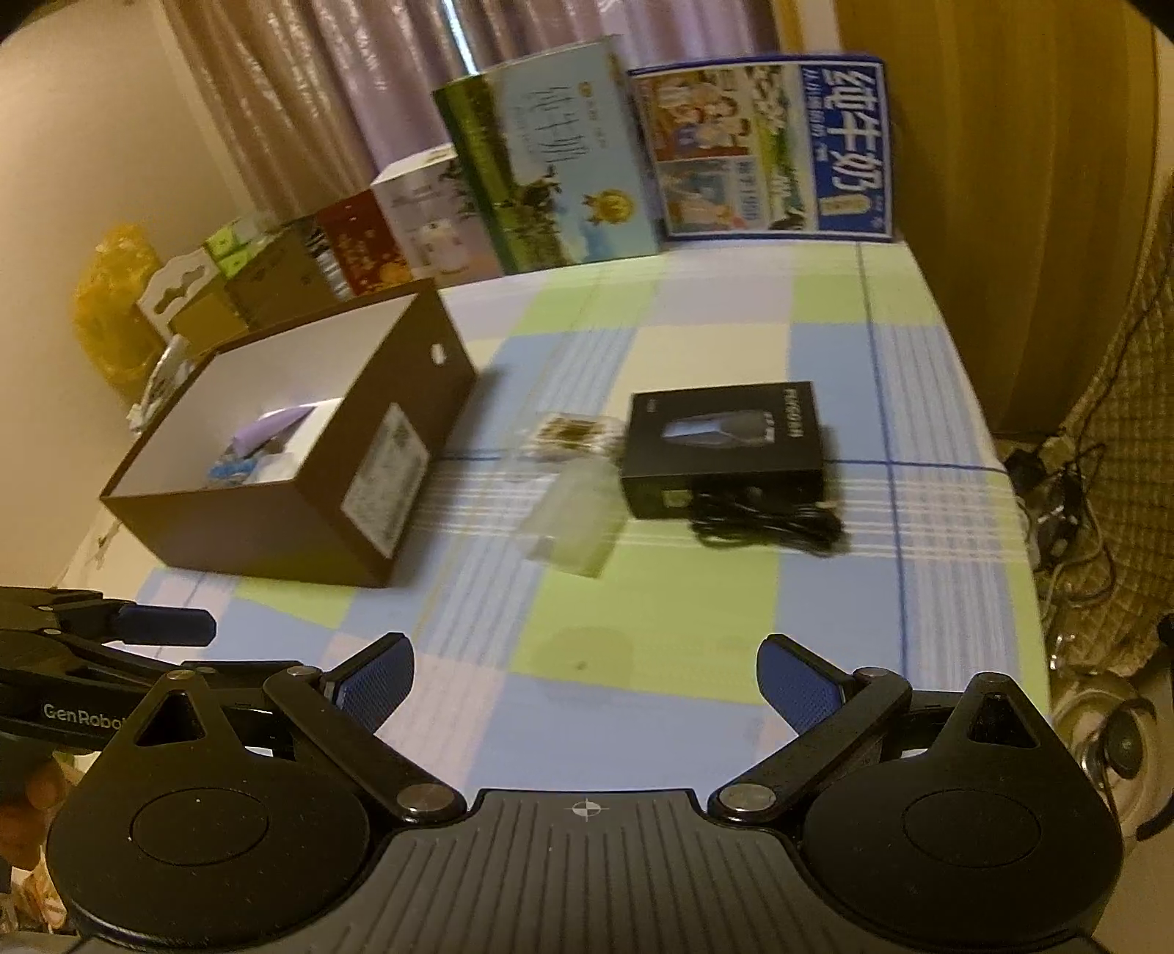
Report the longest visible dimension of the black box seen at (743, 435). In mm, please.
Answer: 122
